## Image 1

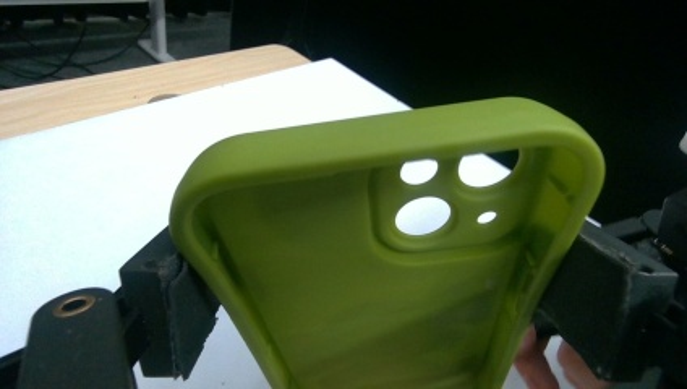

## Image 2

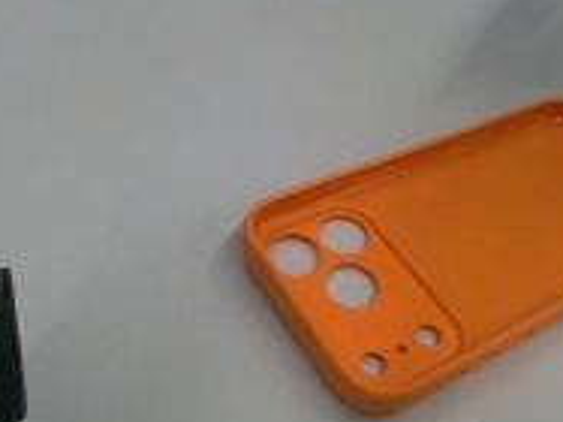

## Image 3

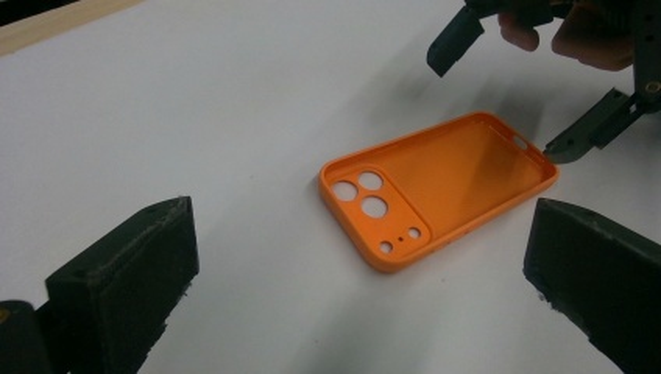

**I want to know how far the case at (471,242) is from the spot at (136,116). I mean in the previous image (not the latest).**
129mm

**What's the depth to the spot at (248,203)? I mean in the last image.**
198mm

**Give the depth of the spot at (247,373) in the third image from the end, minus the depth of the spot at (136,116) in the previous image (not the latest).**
-54mm

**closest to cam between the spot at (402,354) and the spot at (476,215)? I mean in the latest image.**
the spot at (402,354)

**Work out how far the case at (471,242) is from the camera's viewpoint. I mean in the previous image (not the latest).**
215mm

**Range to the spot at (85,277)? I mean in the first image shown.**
205mm

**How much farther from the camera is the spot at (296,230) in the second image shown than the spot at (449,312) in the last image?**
46mm

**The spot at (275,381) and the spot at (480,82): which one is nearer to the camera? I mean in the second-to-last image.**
the spot at (275,381)

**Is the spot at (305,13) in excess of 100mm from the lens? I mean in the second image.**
yes

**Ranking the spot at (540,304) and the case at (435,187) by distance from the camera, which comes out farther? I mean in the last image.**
the case at (435,187)

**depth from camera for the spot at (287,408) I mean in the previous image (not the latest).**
173mm

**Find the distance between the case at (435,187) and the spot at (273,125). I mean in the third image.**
120mm

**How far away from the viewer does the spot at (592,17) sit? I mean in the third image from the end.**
630mm

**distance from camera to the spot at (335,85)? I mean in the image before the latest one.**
269mm

